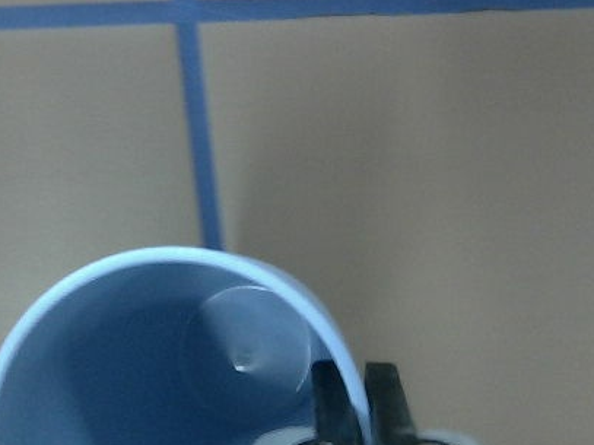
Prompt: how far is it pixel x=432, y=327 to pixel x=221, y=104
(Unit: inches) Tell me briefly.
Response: Straight line: 5.5 in.

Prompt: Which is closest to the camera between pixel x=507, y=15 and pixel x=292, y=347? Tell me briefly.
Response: Going with pixel x=292, y=347.

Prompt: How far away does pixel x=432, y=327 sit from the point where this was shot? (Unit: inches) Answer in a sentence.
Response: It's about 12.3 in away.

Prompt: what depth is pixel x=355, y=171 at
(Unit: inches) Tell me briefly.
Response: Somewhere near 12.1 in.

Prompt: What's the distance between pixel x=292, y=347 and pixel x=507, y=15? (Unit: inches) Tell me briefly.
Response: 7.0 in or so.

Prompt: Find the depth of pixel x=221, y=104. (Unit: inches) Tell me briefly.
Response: 12.0 in from the camera.

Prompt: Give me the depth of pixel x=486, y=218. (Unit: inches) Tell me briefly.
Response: 12.2 in, roughly.

